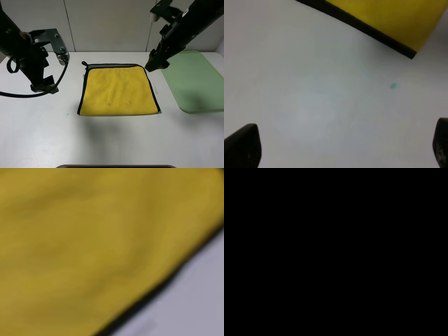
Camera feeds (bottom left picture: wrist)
Input: What's the z-distance of the spot at pixel <52, 308> from the camera in mm? No need to be exact.
Output: 293
Input: What is the depth value of the yellow cloth at <37, 228> in mm? No need to be exact.
Output: 297
Input: Please tell me the depth of the spot at pixel <85, 283> as seen from the camera. [mm] No need to be exact.
Output: 299
